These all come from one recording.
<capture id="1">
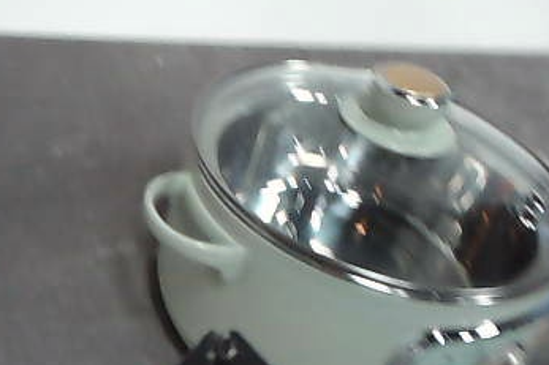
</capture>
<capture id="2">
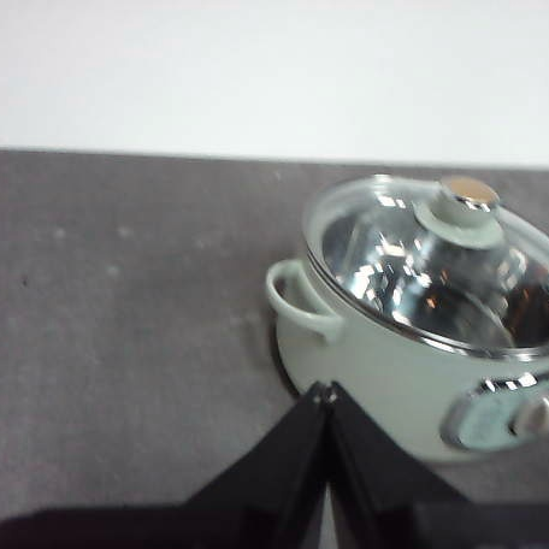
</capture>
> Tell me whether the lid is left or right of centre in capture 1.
right
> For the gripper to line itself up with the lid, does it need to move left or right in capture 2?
right
